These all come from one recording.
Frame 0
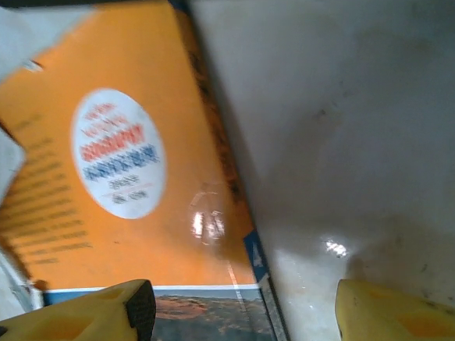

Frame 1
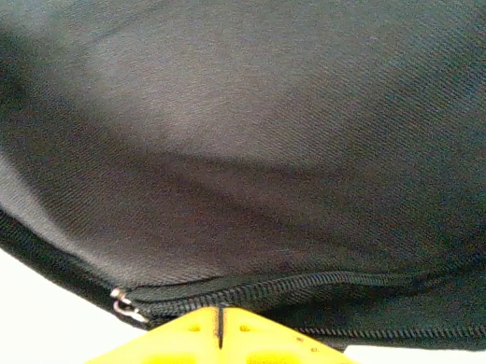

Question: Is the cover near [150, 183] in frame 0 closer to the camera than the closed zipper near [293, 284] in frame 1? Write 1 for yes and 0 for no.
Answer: 1

